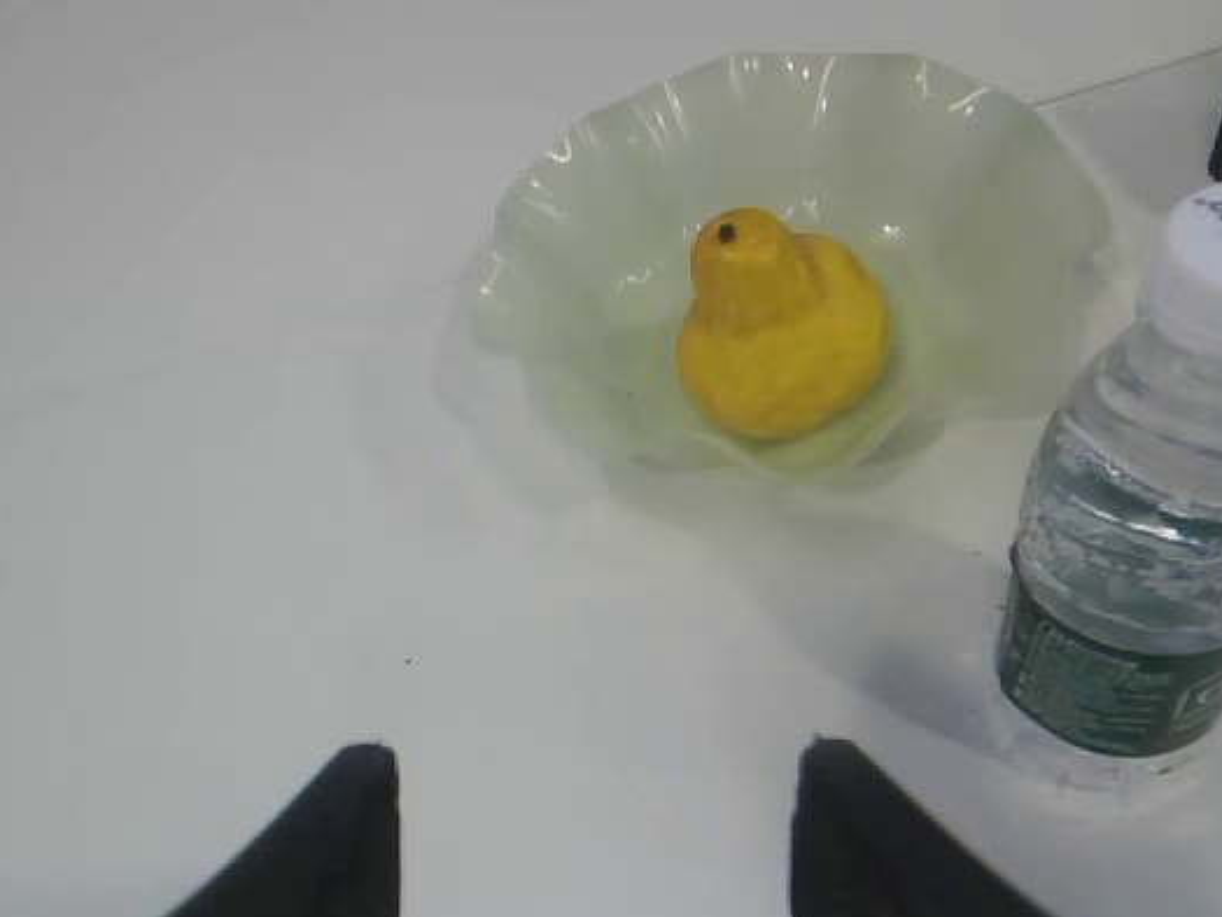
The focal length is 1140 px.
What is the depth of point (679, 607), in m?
0.388
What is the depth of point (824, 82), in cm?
46.4
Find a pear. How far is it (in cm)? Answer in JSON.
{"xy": [780, 327], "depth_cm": 37.6}
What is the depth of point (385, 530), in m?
0.434
